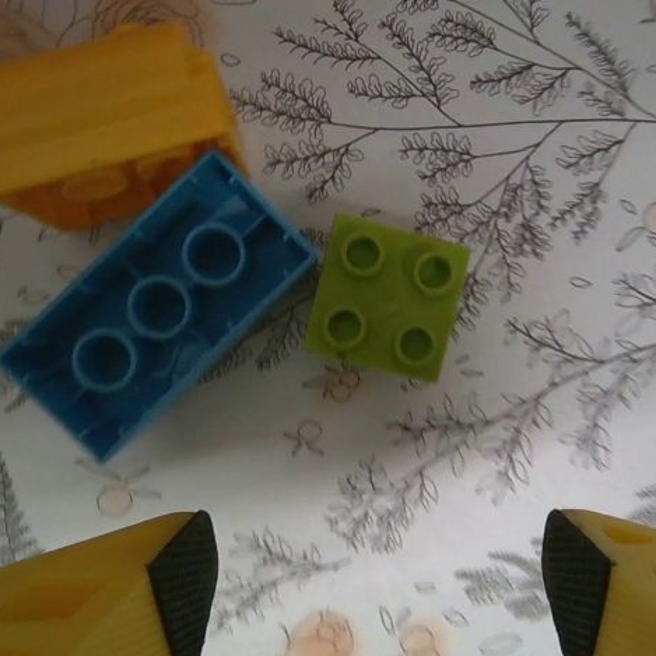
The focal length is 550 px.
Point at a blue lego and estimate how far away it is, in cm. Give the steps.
Location: (203, 265)
Edge pixels: (49, 413), (267, 204)
Size in the image = √((267 − 49)² + (413 − 204)²) = 302 px
Physical size ≈ 6.3 cm
Distance = focal length × physical size / size in the image = 550 × 6.3 / 302 = 11.5 cm
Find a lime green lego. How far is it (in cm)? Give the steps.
Location: (383, 314)
Edge pixels: (369, 367), (405, 231)
Size in the image = √((405 − 369)² + (367 − 231)²) = 141 px
Physical size ≈ 3.1 cm
Distance = focal length × physical size / size in the image = 550 × 3.1 / 141 = 12.1 cm
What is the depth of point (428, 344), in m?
0.12
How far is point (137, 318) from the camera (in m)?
0.11
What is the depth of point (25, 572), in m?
0.07
